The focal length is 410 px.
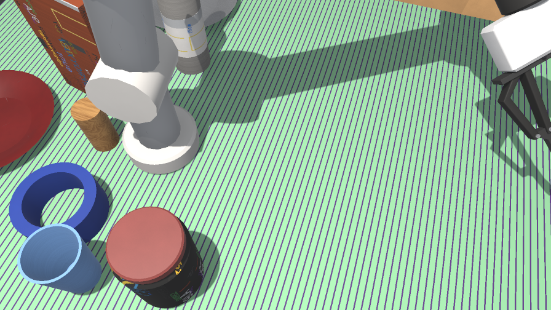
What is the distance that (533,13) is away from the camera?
41.7cm

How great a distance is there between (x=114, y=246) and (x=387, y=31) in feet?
1.919

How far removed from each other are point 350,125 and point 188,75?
10.97 inches

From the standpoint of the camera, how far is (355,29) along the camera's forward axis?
2.439ft

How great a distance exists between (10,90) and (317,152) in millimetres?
497

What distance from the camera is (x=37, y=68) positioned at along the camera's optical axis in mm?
690

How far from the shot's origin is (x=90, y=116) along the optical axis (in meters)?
0.543

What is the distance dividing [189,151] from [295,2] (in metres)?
0.384

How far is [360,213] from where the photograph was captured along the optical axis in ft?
1.835

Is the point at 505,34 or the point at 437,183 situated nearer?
the point at 505,34

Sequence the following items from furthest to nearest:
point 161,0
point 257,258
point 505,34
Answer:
point 161,0 → point 257,258 → point 505,34

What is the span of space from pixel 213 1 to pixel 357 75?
0.311 meters

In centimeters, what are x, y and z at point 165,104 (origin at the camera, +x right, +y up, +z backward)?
(-13.7, 6.3, -51.4)

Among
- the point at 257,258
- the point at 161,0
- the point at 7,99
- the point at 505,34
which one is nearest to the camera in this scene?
the point at 505,34

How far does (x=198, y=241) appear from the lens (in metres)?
0.538

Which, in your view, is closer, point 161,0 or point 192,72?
point 161,0

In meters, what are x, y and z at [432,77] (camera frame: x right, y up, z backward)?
(0.263, 0.129, -0.686)

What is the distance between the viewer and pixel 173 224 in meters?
0.420

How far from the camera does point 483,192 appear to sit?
0.577m

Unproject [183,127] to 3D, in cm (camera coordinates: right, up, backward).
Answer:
(-13.2, 4.0, -58.8)

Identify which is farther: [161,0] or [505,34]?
[161,0]

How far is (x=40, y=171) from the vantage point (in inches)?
21.06

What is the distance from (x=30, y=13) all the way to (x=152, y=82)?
0.231 m
